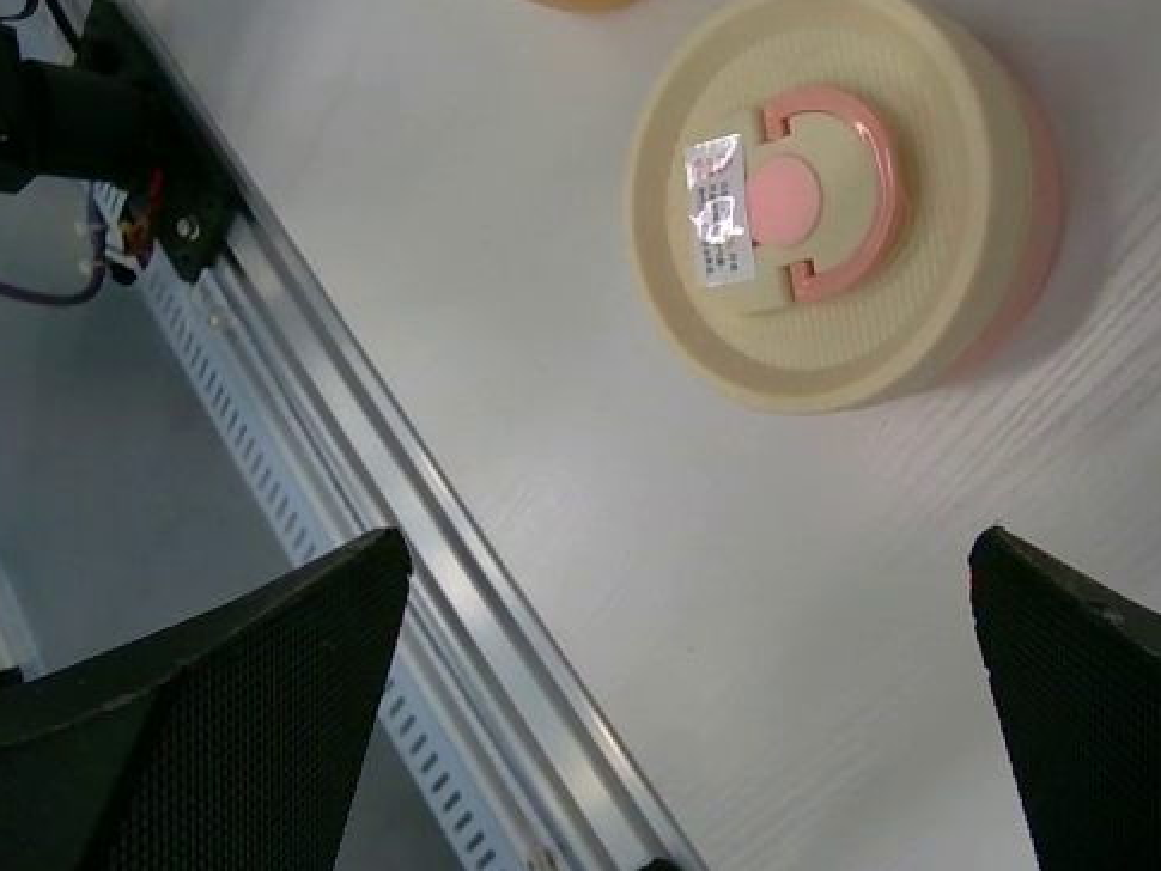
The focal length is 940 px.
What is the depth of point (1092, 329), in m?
0.269
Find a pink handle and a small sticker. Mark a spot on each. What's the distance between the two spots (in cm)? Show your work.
Pink handle: pixel (815, 99), depth: about 24.2 cm
Small sticker: pixel (714, 163), depth: about 26.2 cm
Offset across the image: about 2.8 cm
Depth offset = 26.2 - 24.2 = 2.0 cm
Total distance = sqrt(offset across the image^2 + depth offset^2) = sqrt(2.8^2 + 2.0^2) = 3.4 cm
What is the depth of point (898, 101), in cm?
23.3
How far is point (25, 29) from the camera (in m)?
0.662
